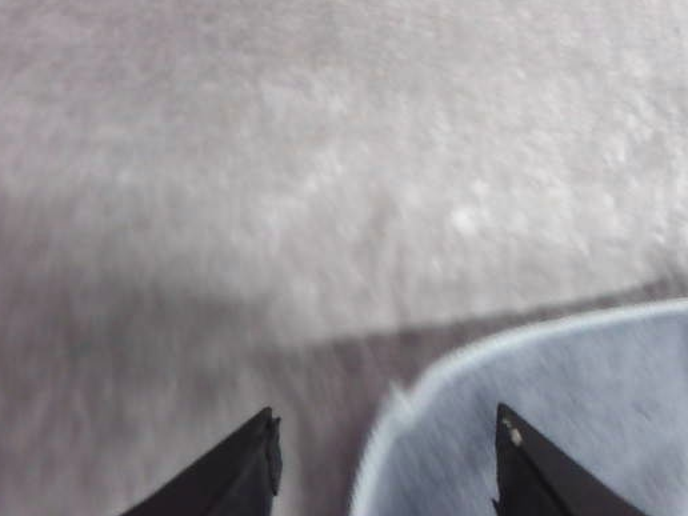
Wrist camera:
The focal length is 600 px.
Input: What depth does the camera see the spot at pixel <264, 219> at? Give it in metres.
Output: 0.164 metres, roughly.
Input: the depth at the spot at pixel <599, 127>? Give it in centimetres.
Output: Roughly 28.3 centimetres from the viewpoint.
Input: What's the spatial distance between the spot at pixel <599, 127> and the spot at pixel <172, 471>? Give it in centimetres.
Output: ~24.2 centimetres
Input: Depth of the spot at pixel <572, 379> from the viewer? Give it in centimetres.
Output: It's about 23.4 centimetres away.
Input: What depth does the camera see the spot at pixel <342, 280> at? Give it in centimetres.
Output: Roughly 17.6 centimetres.
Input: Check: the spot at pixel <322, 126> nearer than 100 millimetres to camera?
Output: nope
